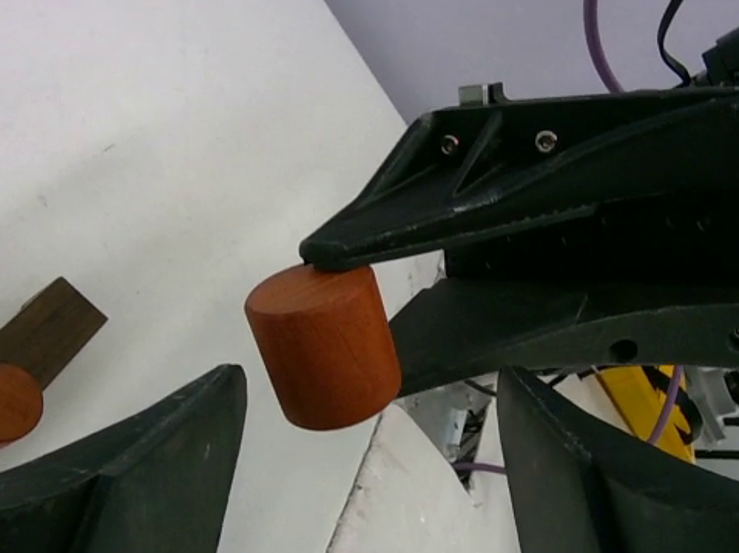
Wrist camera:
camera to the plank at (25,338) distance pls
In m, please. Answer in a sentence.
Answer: From where the picture was taken, the plank at (25,338) is about 0.258 m away.
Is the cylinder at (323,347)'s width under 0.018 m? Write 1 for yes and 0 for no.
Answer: 0
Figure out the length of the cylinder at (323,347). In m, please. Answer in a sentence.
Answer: The true length of the cylinder at (323,347), not its pixel size, is 0.043 m.
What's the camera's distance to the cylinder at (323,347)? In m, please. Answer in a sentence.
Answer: Measured from the camera, the cylinder at (323,347) is 0.135 m away.
